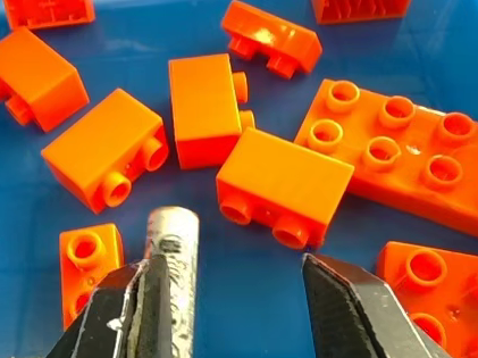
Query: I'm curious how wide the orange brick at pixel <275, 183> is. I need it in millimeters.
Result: 31mm
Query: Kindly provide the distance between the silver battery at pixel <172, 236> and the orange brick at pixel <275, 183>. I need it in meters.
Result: 0.031m
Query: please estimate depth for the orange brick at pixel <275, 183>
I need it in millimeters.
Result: 115mm
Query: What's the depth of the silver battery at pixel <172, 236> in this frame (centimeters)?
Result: 10.7cm
